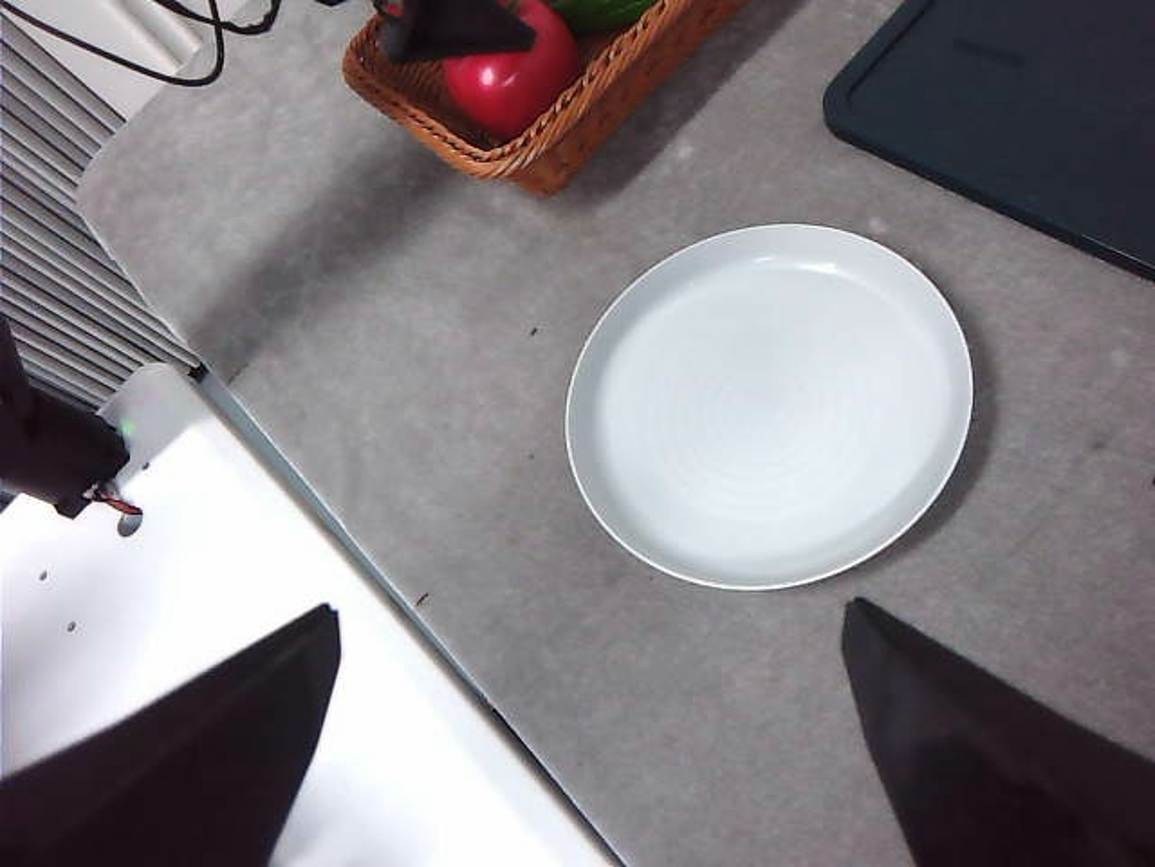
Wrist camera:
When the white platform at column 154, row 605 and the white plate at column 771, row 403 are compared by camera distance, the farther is the white platform.
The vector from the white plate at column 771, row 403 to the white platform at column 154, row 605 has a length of 37.5 centimeters.
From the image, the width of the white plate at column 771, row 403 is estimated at 18.7 centimeters.
